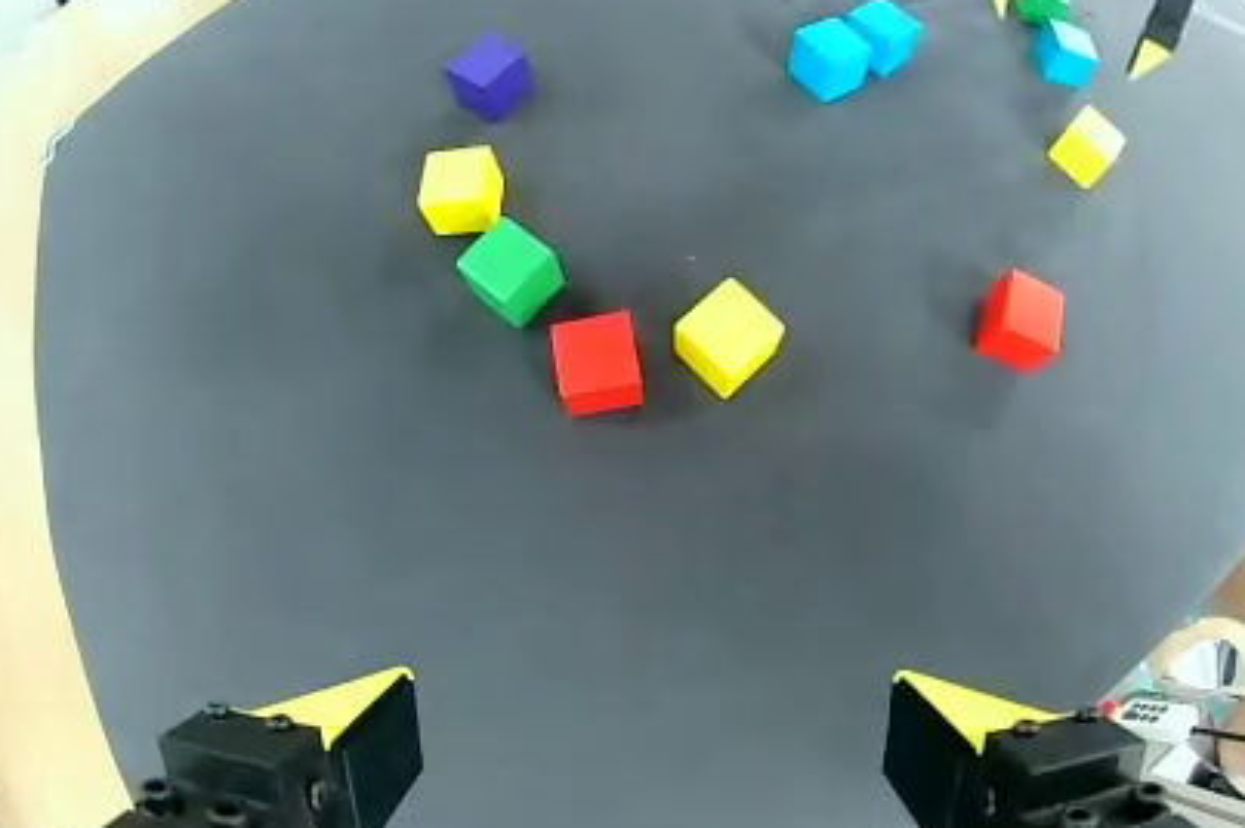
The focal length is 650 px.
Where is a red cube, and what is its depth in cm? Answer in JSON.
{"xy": [597, 359], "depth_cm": 24.0}
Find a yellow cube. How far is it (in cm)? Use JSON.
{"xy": [727, 335], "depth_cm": 24.0}
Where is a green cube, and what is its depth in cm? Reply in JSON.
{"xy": [508, 267], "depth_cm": 25.0}
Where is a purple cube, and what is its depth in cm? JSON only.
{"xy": [492, 72], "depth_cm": 27.6}
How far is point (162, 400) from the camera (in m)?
0.277
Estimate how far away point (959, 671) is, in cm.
23.7
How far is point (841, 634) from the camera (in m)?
0.243
